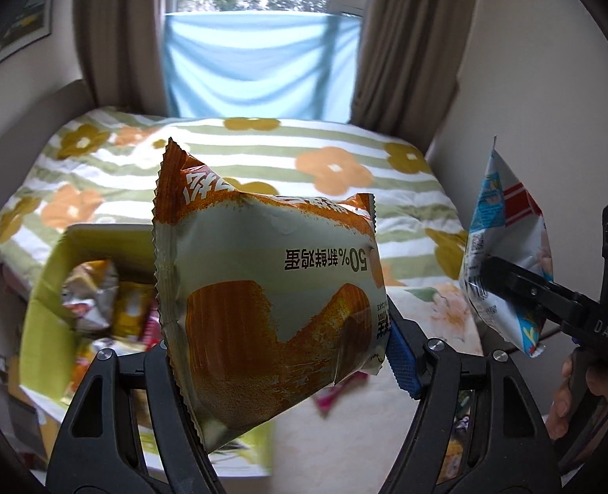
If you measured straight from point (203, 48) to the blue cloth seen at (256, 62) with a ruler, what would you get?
about 32.0 centimetres
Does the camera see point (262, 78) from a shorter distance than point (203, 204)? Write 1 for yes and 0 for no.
0
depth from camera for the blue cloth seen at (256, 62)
about 98.3 centimetres
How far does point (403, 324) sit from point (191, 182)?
about 9.6 centimetres
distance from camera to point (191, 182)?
about 6.4 centimetres
